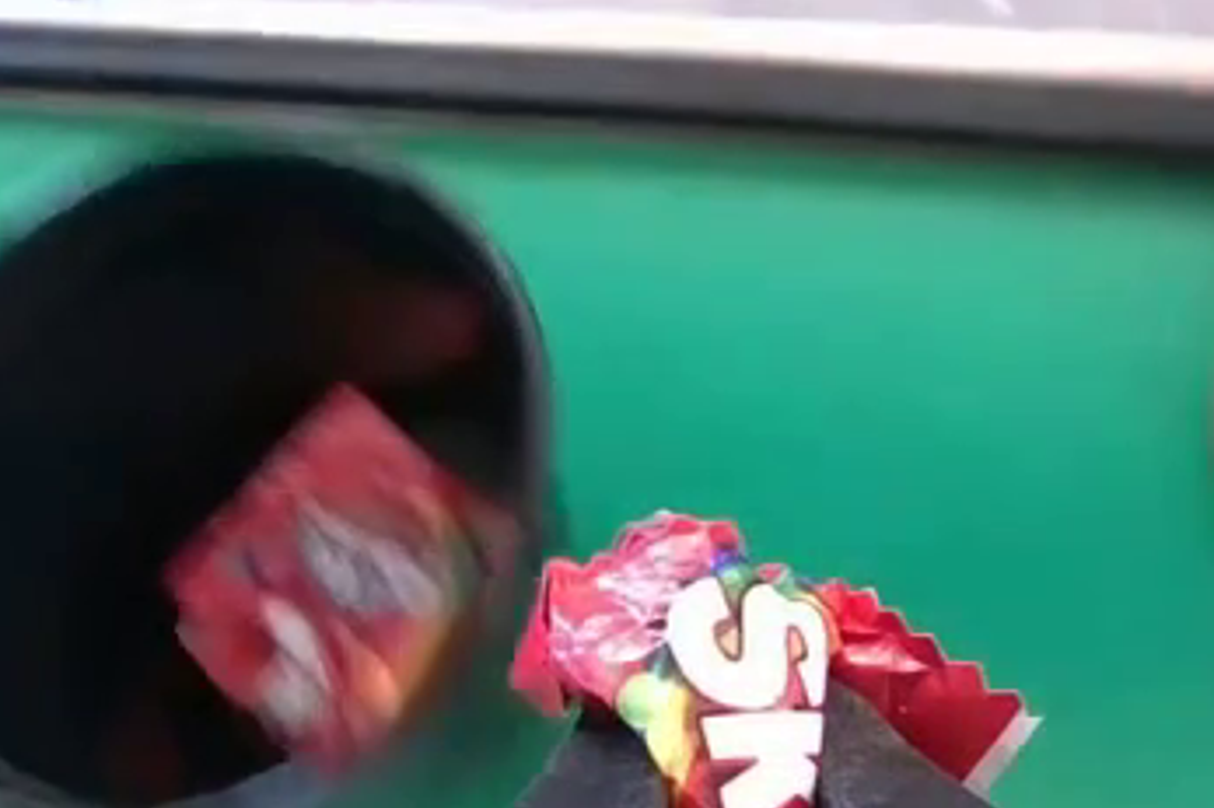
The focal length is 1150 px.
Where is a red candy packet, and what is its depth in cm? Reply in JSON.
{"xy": [330, 575], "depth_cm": 29.4}
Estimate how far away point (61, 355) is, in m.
0.261
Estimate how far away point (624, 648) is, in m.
0.097
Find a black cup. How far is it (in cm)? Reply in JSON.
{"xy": [131, 351], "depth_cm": 27.4}
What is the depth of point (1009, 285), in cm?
32.5
